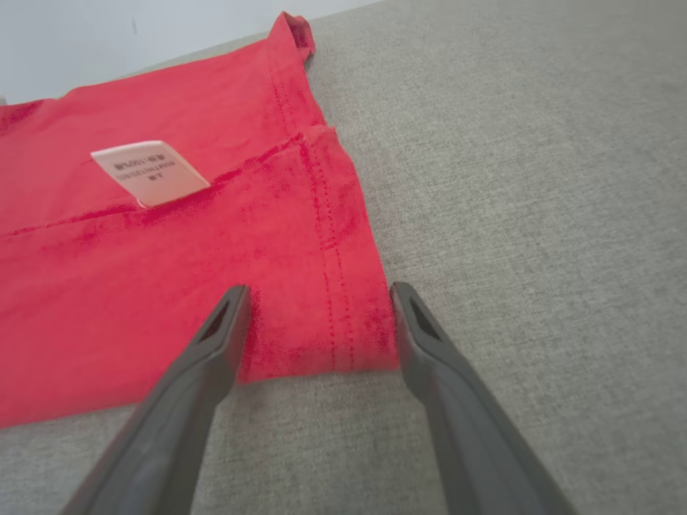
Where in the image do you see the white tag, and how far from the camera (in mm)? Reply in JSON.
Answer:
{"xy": [149, 172], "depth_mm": 138}

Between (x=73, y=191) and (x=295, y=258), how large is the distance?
0.437ft

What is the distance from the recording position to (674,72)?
0.563 feet

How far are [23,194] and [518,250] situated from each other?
0.789ft

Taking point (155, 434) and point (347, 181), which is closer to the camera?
point (155, 434)

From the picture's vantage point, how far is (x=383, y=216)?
139 millimetres

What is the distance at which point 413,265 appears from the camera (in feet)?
0.406

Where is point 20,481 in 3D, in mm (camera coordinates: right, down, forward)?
(-103, 71, 98)

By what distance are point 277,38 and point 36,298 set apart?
0.634ft

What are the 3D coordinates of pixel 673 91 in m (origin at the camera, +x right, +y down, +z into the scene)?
(0.151, -0.076, 0.162)

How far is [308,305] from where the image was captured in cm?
11.6

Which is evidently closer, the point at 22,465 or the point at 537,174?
the point at 22,465

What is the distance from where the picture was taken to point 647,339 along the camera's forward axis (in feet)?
0.325

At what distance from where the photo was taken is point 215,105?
0.689ft

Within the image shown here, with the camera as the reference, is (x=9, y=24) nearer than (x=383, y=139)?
No

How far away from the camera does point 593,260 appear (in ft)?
0.381

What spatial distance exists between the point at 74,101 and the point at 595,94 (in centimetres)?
31.7

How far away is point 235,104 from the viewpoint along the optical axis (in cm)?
20.5
